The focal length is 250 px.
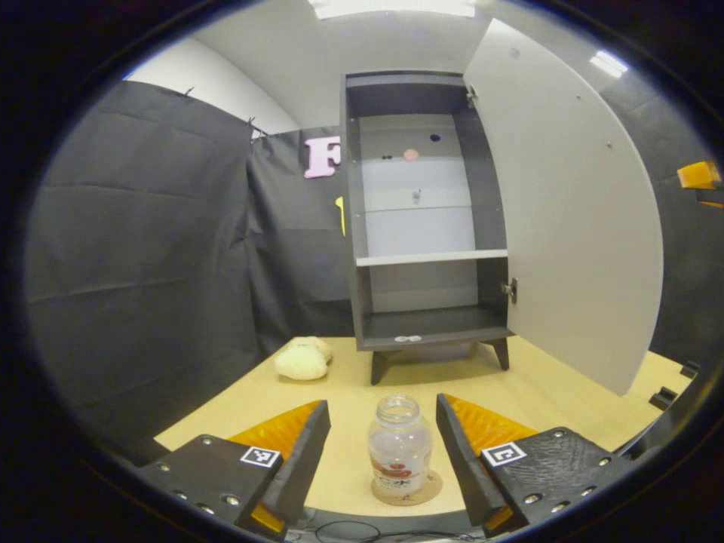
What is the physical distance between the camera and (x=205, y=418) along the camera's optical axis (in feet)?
1.22

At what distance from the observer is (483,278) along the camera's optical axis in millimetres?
723

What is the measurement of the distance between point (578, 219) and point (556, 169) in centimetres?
11.0

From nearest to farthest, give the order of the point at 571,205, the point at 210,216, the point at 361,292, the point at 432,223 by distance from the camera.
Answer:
the point at 571,205, the point at 361,292, the point at 432,223, the point at 210,216

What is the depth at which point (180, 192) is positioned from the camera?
32.33 inches

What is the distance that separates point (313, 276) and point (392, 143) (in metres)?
0.81

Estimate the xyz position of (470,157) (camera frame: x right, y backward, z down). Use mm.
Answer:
(354, -666, -438)

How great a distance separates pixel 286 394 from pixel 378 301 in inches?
17.82

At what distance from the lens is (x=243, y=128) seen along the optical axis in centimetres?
120.4

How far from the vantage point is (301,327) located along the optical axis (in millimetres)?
1234

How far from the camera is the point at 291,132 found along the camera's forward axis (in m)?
1.29

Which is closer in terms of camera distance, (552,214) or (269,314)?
(552,214)

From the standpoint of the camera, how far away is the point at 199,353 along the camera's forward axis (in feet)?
2.81

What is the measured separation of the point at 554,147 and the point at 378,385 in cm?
72.1

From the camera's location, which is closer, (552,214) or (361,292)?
(552,214)

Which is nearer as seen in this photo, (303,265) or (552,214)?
(552,214)

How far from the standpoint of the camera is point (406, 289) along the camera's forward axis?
0.80 meters

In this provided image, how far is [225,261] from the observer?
1094 mm

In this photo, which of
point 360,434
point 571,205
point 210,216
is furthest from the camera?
point 210,216

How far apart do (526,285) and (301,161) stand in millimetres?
1378

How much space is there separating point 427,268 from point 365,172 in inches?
17.33

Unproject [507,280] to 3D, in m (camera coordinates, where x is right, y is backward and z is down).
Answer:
(0.382, -0.553, 0.024)

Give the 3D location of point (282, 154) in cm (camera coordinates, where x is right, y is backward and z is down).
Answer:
(-49.4, -126.6, -80.7)
